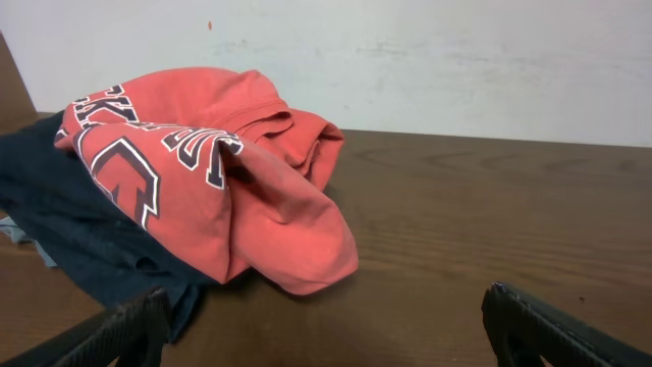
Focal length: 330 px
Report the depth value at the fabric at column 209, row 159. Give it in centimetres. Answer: Close to 19.1 cm.
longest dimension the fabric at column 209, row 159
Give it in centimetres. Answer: I make the fabric at column 209, row 159 about 25.5 cm.
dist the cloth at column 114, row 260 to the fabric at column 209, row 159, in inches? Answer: Somewhere around 5.5 in.
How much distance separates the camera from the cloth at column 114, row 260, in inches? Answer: Roughly 10.1 in from the viewpoint.
